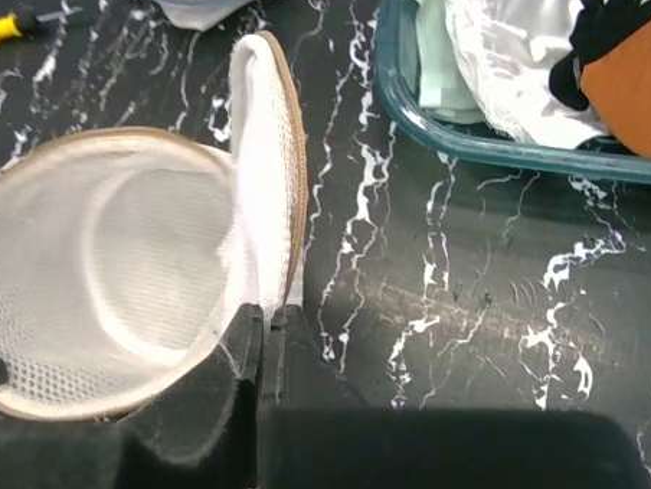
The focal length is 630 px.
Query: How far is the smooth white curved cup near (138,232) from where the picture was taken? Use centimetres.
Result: 32.5
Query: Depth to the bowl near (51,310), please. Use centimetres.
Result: 33.3
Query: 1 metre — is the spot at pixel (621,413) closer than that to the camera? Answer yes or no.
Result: Yes
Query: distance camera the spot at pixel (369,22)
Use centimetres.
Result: 53.1
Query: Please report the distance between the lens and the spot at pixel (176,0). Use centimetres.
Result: 51.1
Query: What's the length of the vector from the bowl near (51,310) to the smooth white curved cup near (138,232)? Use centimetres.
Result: 6.7
